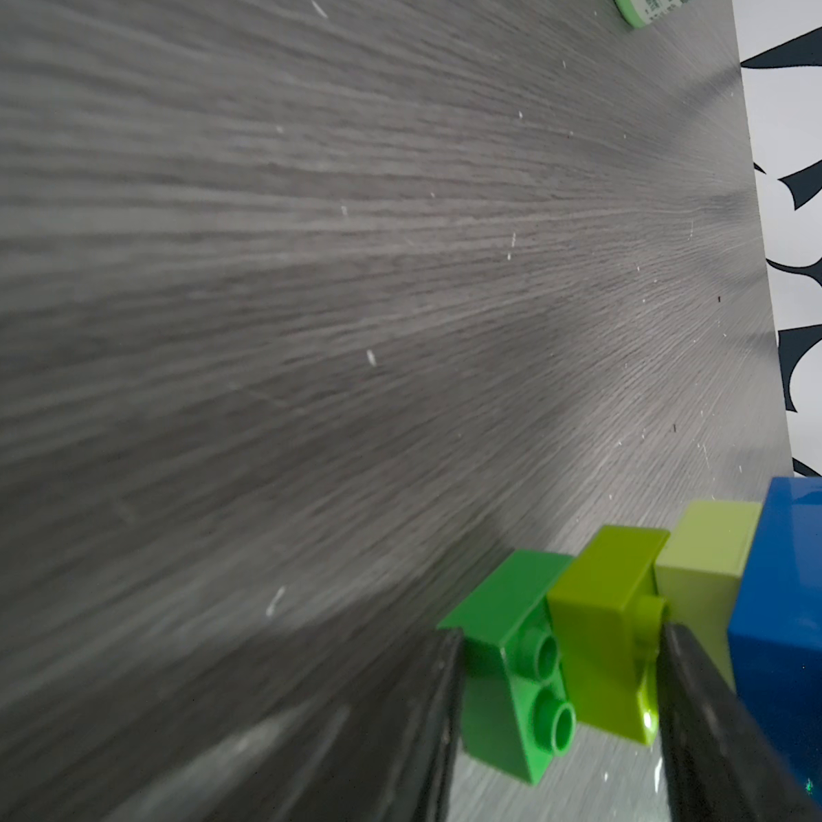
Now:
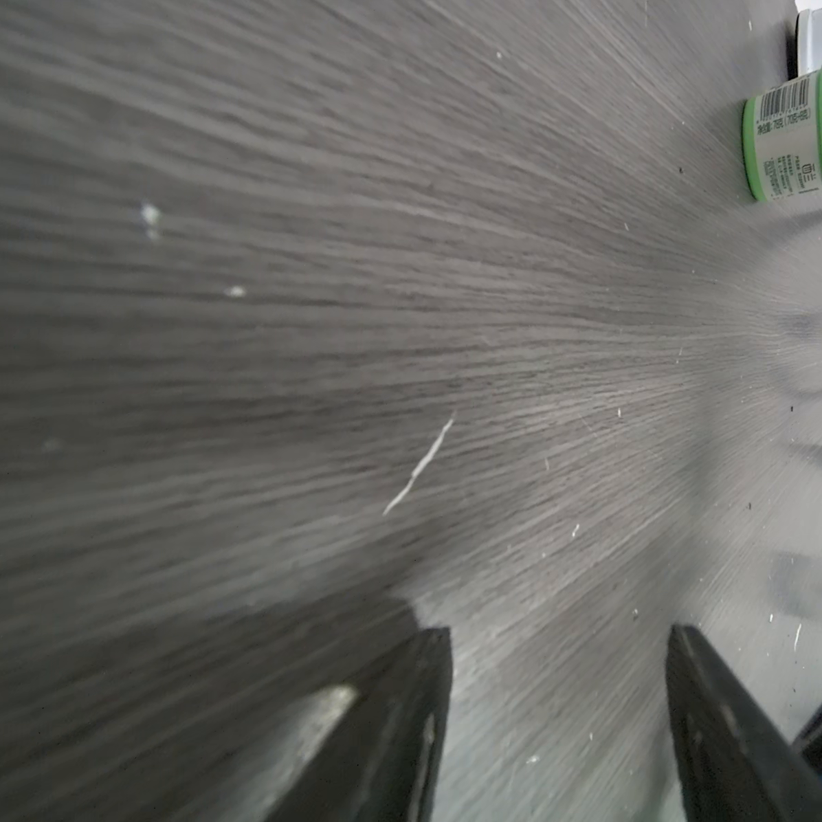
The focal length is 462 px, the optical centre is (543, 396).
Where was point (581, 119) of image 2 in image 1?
out of view
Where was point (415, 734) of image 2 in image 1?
on the gripper
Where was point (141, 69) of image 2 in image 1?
out of view
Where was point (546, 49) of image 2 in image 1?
out of view
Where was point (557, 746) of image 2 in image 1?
out of view
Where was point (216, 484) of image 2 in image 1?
out of view
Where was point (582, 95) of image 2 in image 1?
out of view
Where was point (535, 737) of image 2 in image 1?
out of view
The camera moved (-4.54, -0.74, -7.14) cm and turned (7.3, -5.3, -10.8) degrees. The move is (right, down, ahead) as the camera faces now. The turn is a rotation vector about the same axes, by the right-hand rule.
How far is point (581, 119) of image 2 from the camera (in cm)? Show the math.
Same point in image 1: out of view, so can't triangulate
Depth by eye ≈ 13.9 cm
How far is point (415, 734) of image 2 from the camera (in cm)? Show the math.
Same point in image 1: it moves with the camera, so can't triangulate
Depth by eye ≈ 7.8 cm
